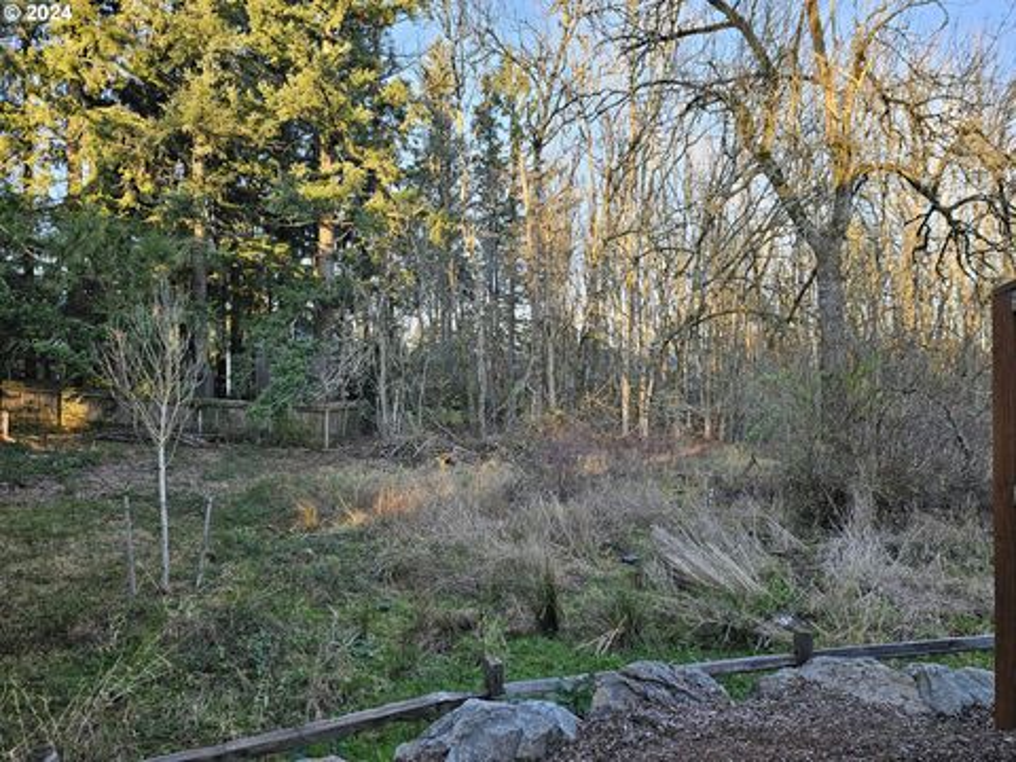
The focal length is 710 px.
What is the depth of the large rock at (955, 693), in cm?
314.3
